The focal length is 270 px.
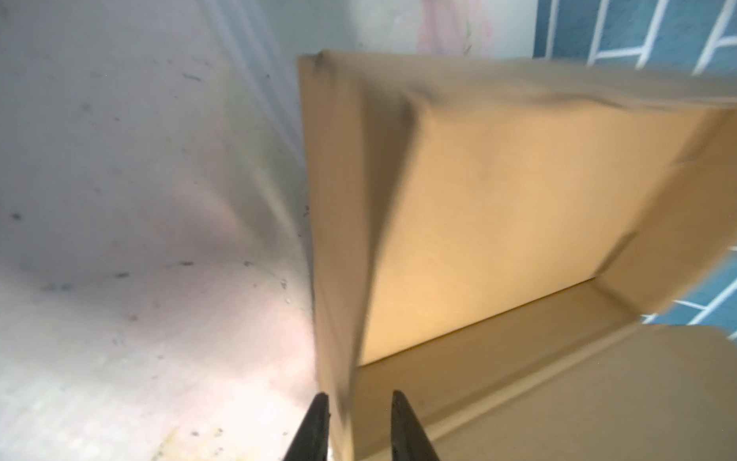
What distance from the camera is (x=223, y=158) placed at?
94 mm

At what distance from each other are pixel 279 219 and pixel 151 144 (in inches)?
1.93

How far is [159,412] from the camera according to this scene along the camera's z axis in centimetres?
9.3

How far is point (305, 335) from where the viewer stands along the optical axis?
142 millimetres

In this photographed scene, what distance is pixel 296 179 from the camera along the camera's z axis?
117 millimetres

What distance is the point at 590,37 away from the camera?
30.5cm

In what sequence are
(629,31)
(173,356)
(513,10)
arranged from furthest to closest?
(629,31) > (513,10) > (173,356)

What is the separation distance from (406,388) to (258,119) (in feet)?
0.464

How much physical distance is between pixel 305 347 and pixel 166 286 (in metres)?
0.079

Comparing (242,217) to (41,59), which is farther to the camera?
(242,217)

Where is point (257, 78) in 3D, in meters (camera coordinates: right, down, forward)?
(-0.040, -0.050, 0.097)

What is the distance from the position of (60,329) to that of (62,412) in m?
0.026

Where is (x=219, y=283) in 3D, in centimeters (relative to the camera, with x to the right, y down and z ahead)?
(-5.9, 2.0, 10.1)

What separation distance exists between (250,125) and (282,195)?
0.028m

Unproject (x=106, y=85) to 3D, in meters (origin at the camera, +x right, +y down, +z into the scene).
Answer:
(-0.068, -0.035, 0.069)

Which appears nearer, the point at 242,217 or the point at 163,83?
the point at 163,83

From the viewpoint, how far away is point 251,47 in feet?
0.309

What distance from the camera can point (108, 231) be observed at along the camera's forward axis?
74mm

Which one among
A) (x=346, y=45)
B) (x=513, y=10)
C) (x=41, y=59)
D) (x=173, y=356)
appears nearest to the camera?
(x=41, y=59)

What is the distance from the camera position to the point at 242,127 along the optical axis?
3.80 inches

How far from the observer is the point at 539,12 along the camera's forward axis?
1.036 feet

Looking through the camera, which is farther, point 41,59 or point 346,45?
point 346,45

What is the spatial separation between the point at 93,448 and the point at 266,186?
102 mm
